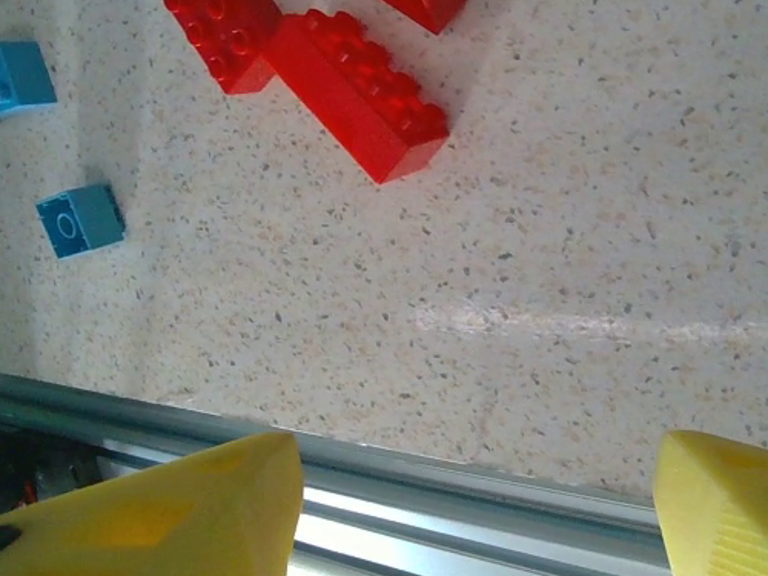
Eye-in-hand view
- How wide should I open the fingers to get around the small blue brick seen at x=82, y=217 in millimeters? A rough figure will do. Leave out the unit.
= 37
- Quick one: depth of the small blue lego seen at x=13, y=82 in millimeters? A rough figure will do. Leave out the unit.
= 294
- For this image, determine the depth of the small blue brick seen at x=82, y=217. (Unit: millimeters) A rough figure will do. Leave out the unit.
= 297
